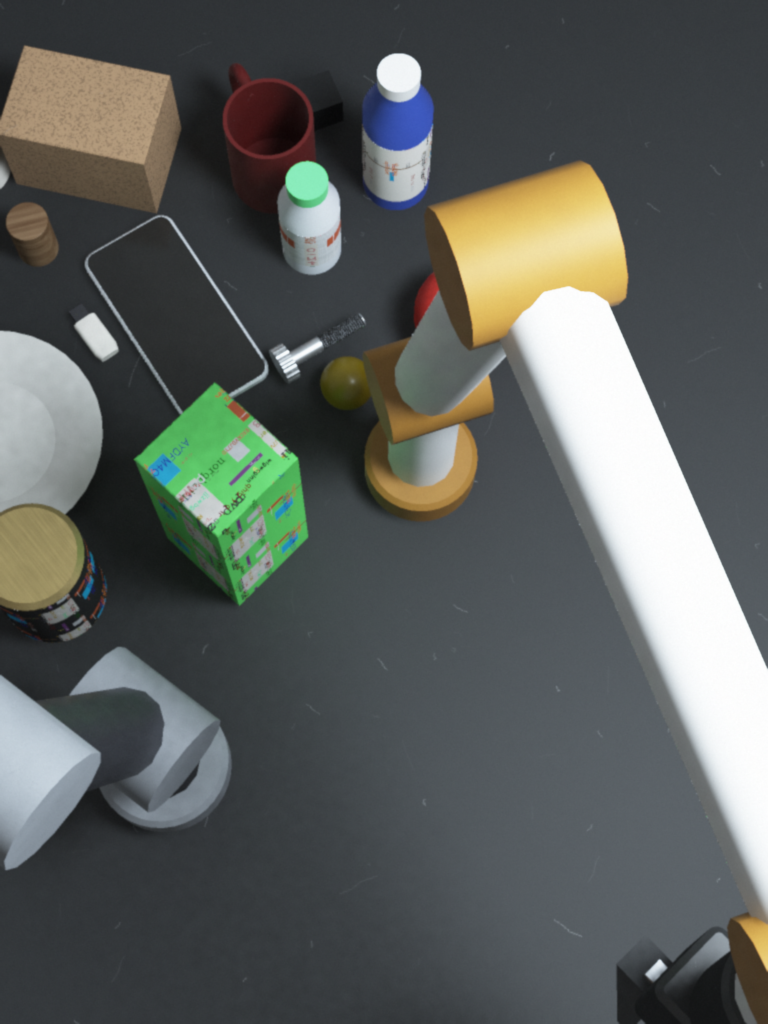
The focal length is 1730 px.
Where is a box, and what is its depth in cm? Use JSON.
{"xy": [226, 493], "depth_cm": 108.0}
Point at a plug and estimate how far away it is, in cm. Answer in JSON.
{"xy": [93, 333], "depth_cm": 130.1}
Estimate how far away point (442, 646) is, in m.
1.244
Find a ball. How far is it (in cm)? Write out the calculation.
Location: (345, 383)
Edges: (338, 358), (350, 409)
Size in the image = √((350 - 338)² + (409 - 358)²) = 52 px
Actual size ≈ 3.8 cm
Depth = focal length × actual size / size in the image = 1730 × 3.8 / 52 = 126.4 cm
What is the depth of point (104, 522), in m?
1.268
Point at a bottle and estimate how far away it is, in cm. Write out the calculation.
Location: (309, 219)
Edges: (279, 219), (339, 217)
Size in the image = √((339 - 279)² + (219 - 217)²) = 60 px
Actual size ≈ 4.4 cm
Depth = focal length × actual size / size in the image = 1730 × 4.4 / 60 = 126.9 cm
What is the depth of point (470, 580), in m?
1.258
